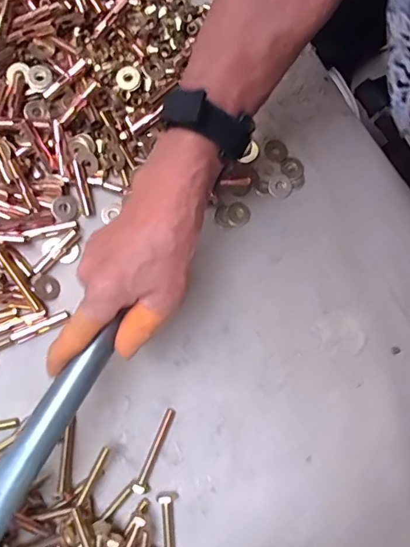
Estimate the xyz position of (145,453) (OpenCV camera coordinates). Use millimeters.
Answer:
(-48, 144, 375)

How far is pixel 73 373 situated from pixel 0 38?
310mm

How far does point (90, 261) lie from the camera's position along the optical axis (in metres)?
0.300

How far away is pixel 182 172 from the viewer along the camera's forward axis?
0.301 m

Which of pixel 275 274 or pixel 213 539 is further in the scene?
pixel 275 274

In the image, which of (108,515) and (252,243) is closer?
(108,515)

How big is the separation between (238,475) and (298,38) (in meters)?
0.320

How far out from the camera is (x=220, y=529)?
1.190 feet

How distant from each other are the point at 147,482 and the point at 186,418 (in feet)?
0.189

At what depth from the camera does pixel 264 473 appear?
37.2cm

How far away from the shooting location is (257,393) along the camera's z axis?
0.387 meters

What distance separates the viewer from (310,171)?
43.5 cm

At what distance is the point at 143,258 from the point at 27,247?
0.525 ft

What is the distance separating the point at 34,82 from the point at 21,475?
0.321m

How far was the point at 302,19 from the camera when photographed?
292 mm

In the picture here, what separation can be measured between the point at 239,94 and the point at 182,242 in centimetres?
10.2

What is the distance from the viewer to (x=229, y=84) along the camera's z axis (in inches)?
11.66

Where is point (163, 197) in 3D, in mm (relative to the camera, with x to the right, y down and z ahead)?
(-27, -50, 303)

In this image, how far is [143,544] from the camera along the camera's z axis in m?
0.343

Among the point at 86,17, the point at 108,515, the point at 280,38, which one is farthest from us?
the point at 86,17

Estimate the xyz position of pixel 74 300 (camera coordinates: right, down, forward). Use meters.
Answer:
(-0.113, 0.024, 0.400)

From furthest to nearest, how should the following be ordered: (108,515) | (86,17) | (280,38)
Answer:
(86,17) → (108,515) → (280,38)

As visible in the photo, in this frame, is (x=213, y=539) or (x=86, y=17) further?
(x=86, y=17)
